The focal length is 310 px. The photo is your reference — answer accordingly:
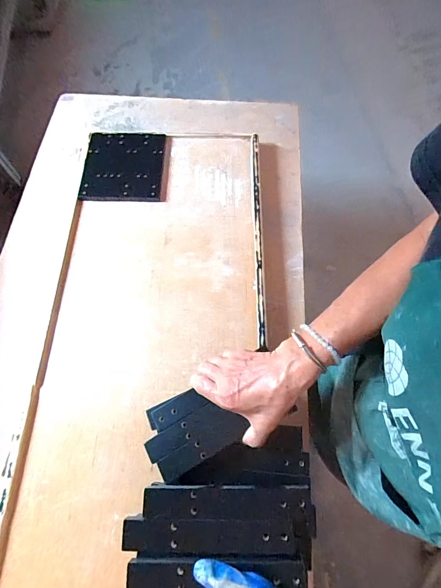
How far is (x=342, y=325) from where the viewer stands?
0.350m

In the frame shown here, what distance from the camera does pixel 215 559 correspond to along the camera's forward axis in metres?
0.322

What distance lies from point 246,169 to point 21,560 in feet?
2.592

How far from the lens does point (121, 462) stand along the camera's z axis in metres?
0.486

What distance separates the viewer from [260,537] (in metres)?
0.324

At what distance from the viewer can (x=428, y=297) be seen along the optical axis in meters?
0.221

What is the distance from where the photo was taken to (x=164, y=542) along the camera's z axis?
0.333 m

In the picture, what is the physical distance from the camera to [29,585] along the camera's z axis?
432 mm

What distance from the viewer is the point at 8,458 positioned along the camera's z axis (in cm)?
50.6

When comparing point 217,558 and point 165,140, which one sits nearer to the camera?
point 217,558

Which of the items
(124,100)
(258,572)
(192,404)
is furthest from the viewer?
(124,100)

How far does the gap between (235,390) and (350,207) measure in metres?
1.310

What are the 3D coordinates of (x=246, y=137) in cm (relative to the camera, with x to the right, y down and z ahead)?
(6.3, -37.7, 74.1)

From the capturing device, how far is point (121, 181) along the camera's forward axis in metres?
0.694

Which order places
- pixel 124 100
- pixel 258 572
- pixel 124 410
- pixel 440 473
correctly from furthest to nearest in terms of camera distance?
pixel 124 100 → pixel 124 410 → pixel 258 572 → pixel 440 473

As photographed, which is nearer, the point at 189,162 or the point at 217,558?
the point at 217,558

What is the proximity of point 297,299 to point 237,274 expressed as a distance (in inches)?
5.28

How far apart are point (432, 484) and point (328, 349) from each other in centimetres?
14.2

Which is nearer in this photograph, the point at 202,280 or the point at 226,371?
the point at 226,371

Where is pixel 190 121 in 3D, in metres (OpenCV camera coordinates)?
(-0.084, -0.480, 0.858)

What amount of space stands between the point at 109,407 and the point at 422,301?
47.9 centimetres

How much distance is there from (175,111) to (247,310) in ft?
2.087

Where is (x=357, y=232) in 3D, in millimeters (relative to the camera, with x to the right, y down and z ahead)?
(664, -298, 1494)
